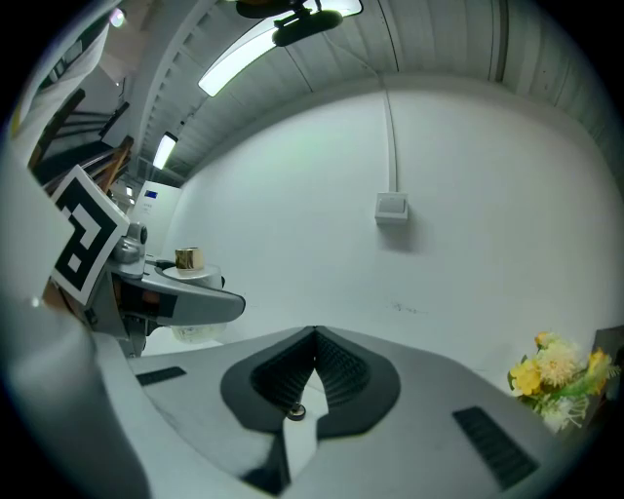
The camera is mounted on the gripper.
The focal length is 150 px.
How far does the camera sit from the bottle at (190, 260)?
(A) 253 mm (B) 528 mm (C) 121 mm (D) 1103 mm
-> C
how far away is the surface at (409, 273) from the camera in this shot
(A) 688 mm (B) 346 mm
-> B
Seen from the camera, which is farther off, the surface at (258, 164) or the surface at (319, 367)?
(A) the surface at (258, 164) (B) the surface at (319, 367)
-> A
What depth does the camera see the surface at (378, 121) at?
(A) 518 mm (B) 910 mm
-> A
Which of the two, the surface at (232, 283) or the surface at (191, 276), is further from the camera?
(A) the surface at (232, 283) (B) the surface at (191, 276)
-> A
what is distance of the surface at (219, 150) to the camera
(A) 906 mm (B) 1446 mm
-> B
